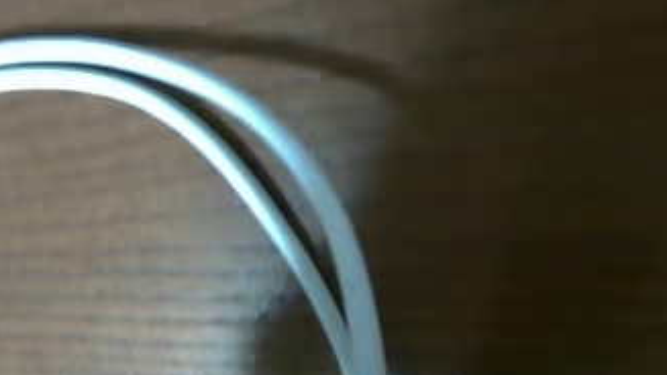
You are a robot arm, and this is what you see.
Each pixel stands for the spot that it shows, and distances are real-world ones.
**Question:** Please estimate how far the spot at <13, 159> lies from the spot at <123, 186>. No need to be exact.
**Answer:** I get 22 millimeters.

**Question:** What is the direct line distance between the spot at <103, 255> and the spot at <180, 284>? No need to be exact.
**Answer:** It's about 15 millimeters.

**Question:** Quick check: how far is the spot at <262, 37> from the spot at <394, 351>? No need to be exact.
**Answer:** About 48 millimeters apart.

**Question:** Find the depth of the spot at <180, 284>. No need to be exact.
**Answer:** Close to 104 millimeters.

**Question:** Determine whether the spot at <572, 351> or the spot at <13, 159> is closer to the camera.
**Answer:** The nearer one is the spot at <572, 351>.

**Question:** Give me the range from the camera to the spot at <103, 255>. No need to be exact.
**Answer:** 108 millimeters, roughly.

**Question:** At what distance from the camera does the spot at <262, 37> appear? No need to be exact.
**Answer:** 94 millimeters.

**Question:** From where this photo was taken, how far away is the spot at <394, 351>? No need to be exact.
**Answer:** It's 95 millimeters away.

